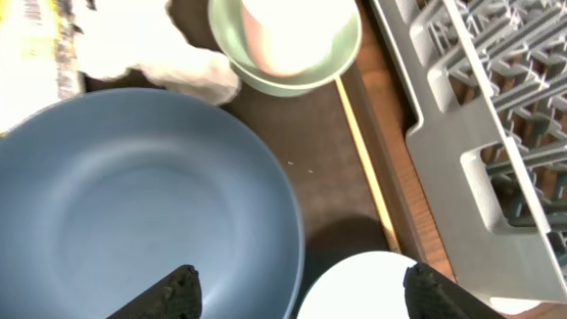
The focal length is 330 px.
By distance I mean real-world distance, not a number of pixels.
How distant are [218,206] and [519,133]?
0.296 m

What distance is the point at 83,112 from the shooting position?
23.0 centimetres

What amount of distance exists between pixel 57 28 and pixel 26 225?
0.471ft

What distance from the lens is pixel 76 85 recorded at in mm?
253

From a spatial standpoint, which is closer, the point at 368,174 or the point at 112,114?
the point at 112,114

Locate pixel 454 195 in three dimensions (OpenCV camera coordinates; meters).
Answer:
(0.140, 0.030, 0.262)

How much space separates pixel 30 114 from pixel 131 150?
0.070 m

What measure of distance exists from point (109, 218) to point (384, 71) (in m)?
0.271

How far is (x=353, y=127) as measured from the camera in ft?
0.966

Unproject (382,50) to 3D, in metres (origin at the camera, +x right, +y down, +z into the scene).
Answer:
(0.098, -0.107, 0.322)

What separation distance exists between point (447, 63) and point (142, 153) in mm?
247

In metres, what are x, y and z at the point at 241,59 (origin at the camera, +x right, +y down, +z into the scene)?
(-0.032, -0.077, 0.259)

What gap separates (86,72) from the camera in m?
0.260

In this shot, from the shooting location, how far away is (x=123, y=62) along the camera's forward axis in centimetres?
26.2

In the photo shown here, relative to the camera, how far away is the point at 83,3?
0.259 metres

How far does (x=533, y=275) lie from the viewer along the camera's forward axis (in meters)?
0.210

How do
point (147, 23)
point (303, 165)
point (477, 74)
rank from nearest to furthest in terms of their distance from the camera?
point (477, 74) < point (147, 23) < point (303, 165)

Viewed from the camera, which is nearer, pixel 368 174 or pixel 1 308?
pixel 1 308

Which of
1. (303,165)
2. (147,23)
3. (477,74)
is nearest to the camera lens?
(477,74)

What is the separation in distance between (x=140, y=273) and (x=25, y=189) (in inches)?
3.74

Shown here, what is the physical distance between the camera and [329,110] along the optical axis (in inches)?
11.78

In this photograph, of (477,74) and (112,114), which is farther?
(112,114)

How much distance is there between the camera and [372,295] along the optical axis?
25.6 centimetres
